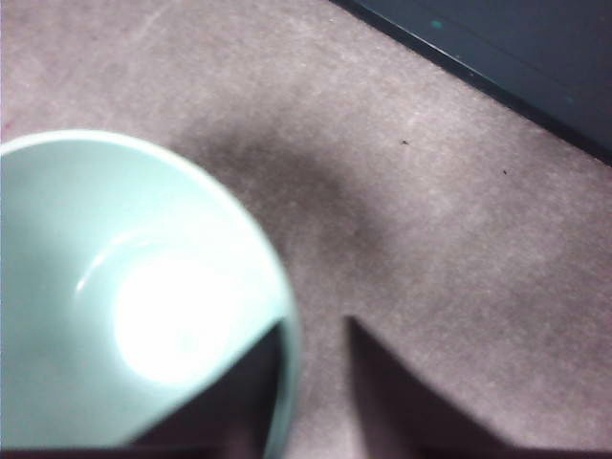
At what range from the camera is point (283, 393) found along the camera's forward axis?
108mm

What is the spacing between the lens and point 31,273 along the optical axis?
153 millimetres

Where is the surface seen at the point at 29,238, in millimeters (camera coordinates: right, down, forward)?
(-96, 4, 147)

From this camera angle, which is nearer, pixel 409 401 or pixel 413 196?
pixel 409 401

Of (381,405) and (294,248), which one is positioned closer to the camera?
(381,405)

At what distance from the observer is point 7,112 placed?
0.180 m

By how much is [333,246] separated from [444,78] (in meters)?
0.069

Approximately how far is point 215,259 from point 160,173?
3.8 cm

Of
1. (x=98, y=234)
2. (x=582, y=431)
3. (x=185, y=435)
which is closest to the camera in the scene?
(x=185, y=435)

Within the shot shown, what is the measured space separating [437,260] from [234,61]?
0.104 meters

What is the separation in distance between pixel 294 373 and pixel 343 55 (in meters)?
0.109

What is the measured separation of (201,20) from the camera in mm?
165

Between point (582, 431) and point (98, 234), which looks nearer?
point (582, 431)

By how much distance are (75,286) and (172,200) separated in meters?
0.055

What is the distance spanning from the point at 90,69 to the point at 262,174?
84mm

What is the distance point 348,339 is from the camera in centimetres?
10.6

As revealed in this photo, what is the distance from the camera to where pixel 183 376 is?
15.8cm

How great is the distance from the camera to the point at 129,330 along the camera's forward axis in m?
0.164

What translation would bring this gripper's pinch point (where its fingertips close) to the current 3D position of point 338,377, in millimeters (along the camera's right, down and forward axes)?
(8, 22, 27)

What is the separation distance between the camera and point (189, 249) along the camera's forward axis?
15.8cm

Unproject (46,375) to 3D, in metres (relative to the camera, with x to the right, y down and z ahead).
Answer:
(-0.095, 0.052, 0.154)

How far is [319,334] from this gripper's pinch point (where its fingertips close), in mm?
30

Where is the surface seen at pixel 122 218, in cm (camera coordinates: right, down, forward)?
(-6.8, -0.3, 15.4)

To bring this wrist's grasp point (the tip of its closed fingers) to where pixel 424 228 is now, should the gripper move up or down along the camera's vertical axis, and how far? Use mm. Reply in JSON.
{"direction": "up", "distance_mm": 30}

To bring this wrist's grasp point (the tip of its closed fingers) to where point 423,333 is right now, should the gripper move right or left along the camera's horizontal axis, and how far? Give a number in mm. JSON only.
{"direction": "right", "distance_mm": 36}

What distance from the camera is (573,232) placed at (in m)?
0.139

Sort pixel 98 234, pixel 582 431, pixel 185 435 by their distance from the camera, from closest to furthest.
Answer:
pixel 185 435 < pixel 582 431 < pixel 98 234
